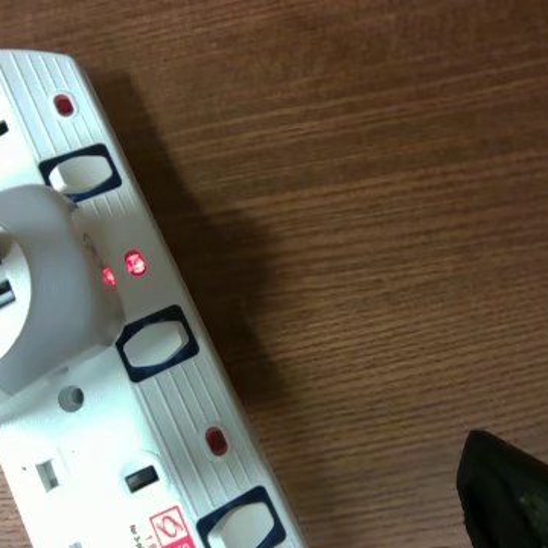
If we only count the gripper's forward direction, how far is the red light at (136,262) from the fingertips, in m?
0.057 m along the approach axis.

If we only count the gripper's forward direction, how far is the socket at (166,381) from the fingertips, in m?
0.038 m along the approach axis.

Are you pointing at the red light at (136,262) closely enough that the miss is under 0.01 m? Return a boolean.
false

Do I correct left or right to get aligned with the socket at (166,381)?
From what I can see, left.

